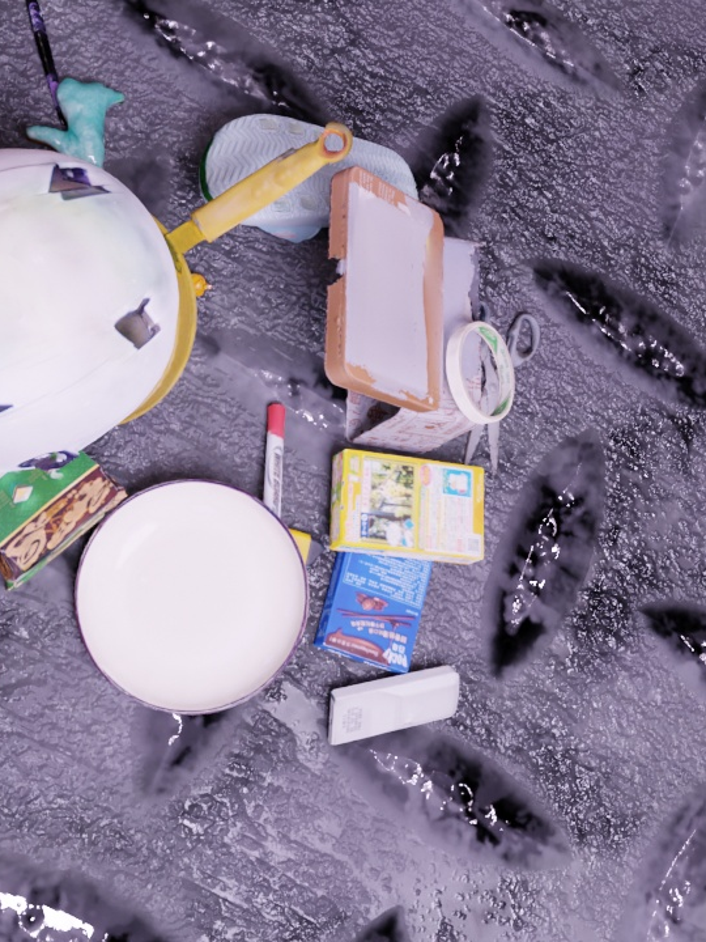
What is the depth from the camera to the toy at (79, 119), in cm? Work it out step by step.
Edge pixels: (26, 129), (105, 157)
Real span parallel to the image plane ≈ 7.5 cm
Apparent span = √((105 - 26)² + (157 - 129)²) = 84 px
Focal length ≈ 1200 px
Distance = focal length × real span / apparent span = 1200 × 7.5 / 84 = 107.1 cm
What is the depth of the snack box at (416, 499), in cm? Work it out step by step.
Edge pixels: (330, 498), (484, 515)
Real span parallel to the image plane ≈ 13.8 cm
Apparent span = √((484 - 330)² + (515 - 498)²) = 155 px
Distance = focal length × real span / apparent span = 1200 × 13.8 / 155 = 106.8 cm
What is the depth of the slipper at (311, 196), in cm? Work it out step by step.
Edge pixels: (213, 136), (418, 198)
Real span parallel to the image plane ≈ 19.9 cm
Apparent span = √((418 - 213)² + (198 - 136)²) = 214 px
Distance = focal length × real span / apparent span = 1200 × 19.9 / 214 = 111.6 cm
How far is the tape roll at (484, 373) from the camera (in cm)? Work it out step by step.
Edge pixels: (479, 321), (479, 425)
Real span parallel to the image plane ≈ 8.8 cm
Apparent span = 425 - 321 = 104 px
Distance = focal length × real span / apparent span = 1200 × 8.8 / 104 = 101.5 cm
